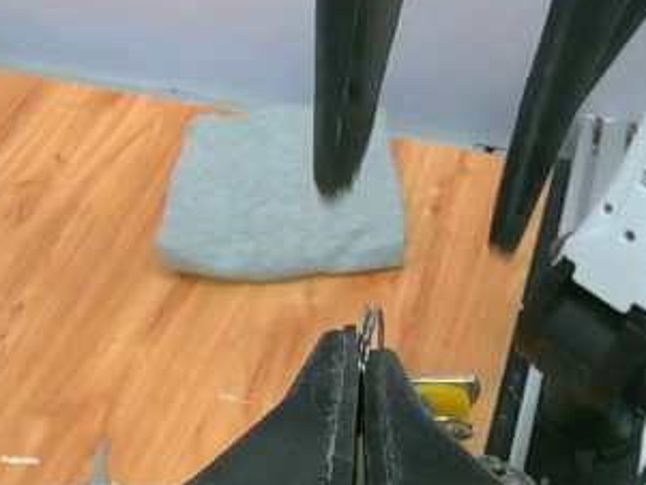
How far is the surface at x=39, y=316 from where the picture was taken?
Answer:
0.649 m
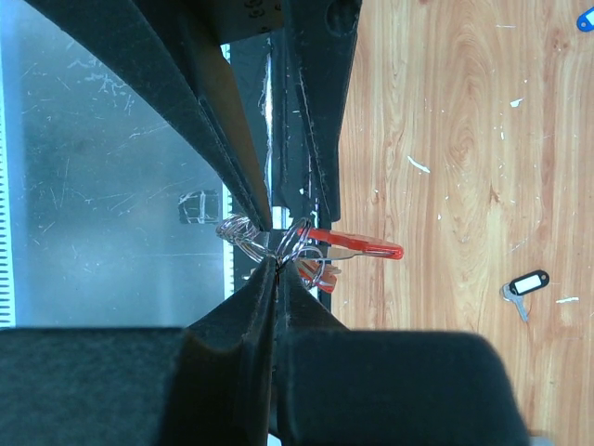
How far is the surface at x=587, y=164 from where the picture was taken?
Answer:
0.435 m
